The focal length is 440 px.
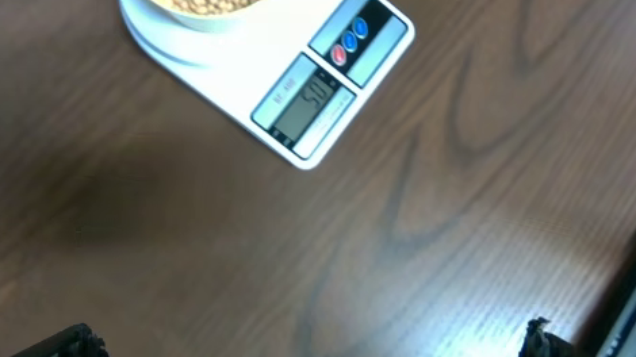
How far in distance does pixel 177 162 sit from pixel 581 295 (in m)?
0.340

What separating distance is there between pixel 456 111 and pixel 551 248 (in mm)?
136

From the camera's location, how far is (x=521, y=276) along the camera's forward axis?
0.348m

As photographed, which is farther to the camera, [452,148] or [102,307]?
[452,148]

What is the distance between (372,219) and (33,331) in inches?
10.68

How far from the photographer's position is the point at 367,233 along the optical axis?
34.7 centimetres

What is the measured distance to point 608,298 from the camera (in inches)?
13.75

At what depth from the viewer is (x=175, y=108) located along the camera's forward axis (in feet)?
1.170

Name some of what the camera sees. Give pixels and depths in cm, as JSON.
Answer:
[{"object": "scale", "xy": [311, 93], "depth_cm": 34.6}]

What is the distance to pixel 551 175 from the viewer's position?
0.365m

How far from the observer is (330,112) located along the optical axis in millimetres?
347

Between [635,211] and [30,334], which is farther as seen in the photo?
[635,211]

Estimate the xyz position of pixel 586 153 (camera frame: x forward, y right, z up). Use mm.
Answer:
(370, 226, 21)

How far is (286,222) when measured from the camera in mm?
345

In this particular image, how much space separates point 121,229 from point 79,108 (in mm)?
104

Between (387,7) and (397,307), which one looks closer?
(397,307)

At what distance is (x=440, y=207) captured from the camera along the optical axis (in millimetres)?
355

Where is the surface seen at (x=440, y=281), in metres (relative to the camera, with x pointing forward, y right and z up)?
(0.344, 0.097, -0.082)
